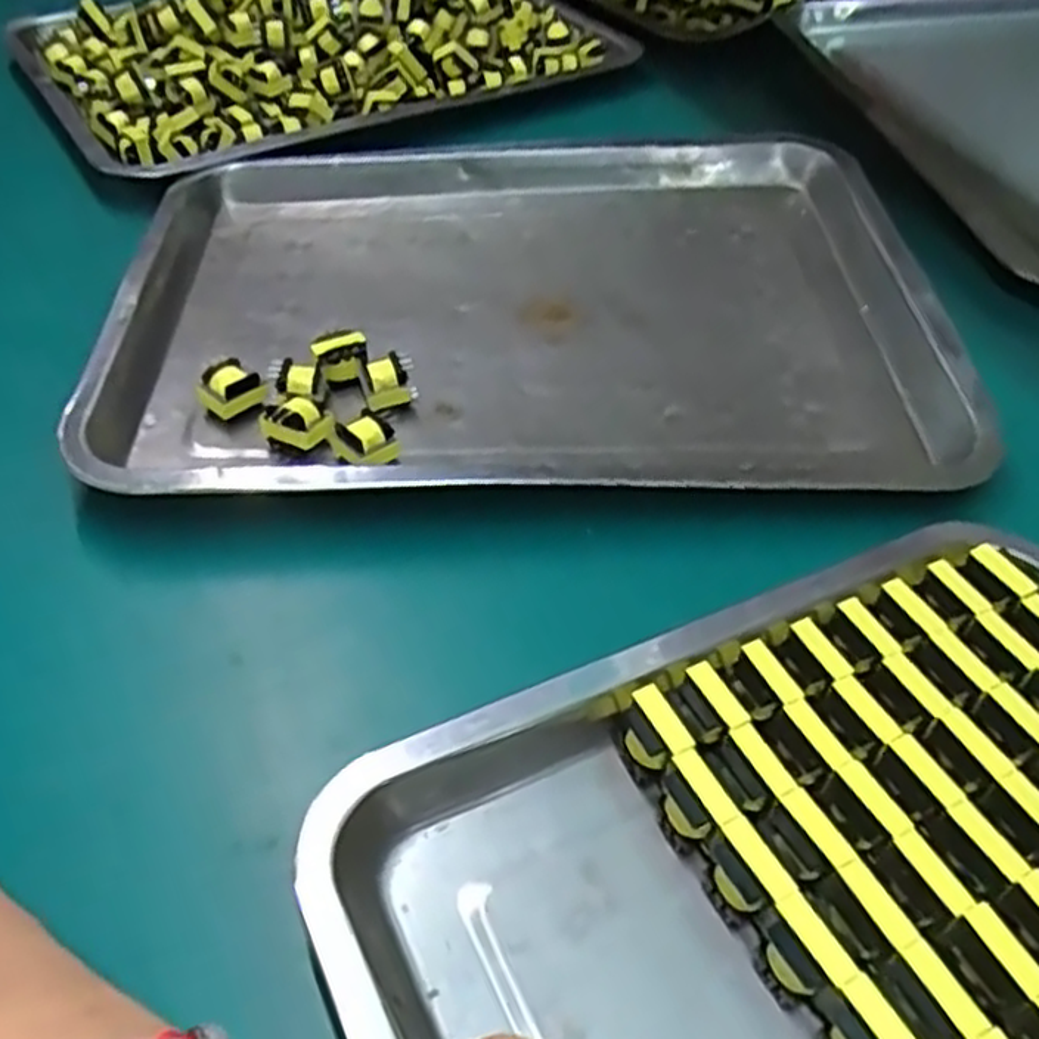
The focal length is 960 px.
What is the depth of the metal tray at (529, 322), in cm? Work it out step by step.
Edges: (59, 417), (993, 411)
Real span ≈ 45.8 cm
Span in pixels = √((993 - 59)² + (417 - 411)²) = 934 px
Depth = focal length × real span / span in pixels = 960 × 45.8 / 934 = 47.1 cm
